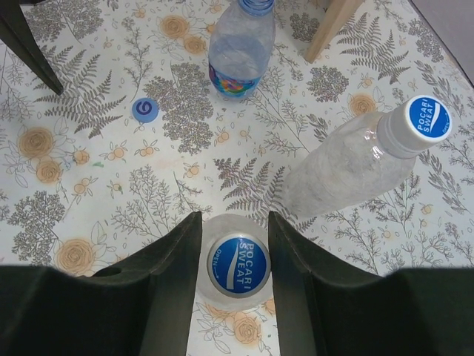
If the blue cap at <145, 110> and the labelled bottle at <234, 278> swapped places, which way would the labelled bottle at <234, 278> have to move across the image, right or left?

left

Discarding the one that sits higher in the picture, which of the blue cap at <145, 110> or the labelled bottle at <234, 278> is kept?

the labelled bottle

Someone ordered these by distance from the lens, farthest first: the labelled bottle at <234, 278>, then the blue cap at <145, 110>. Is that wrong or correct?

wrong

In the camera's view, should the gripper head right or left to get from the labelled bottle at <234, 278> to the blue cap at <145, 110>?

left

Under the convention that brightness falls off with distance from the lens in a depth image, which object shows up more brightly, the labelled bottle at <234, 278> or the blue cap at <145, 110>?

the labelled bottle

